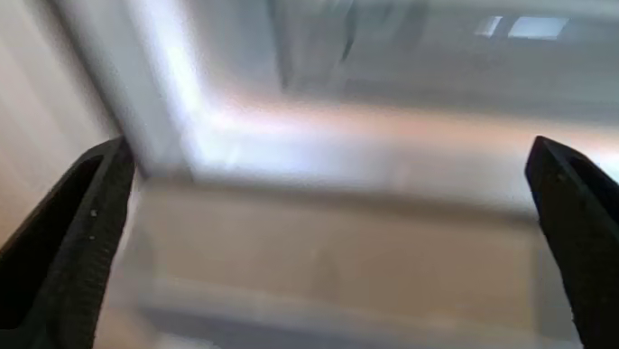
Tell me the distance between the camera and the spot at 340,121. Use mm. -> 277 millimetres.
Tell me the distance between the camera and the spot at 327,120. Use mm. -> 277 millimetres.
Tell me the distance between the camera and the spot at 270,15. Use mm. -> 257 millimetres.
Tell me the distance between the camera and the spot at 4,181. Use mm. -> 398 millimetres.
